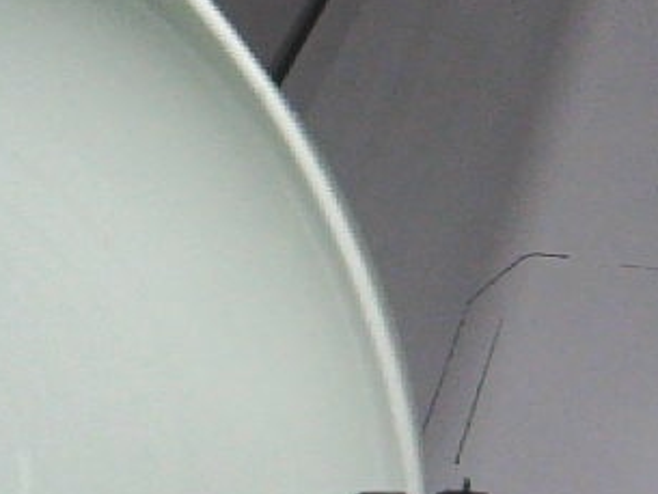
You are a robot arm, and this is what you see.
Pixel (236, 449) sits 15.1 cm from the camera.
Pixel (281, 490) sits 14.8 cm from the camera.
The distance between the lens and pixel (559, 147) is 182.2 cm.
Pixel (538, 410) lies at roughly 145.1 cm from the camera.
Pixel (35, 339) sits 16.1 cm from the camera.
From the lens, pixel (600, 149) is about 179.4 cm away.
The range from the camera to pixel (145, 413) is 15.5 cm.
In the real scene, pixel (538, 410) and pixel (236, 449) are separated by 135.0 cm, point to point.
